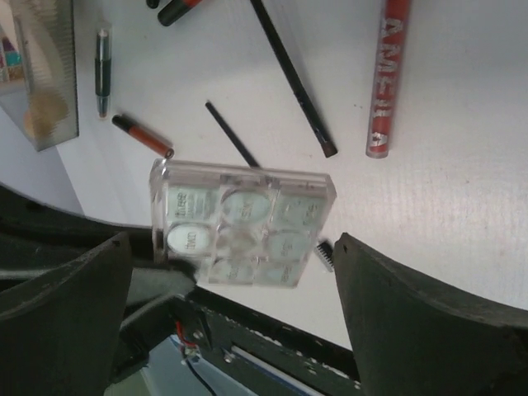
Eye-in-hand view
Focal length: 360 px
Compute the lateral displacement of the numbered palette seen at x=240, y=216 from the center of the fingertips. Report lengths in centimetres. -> 0.3 right
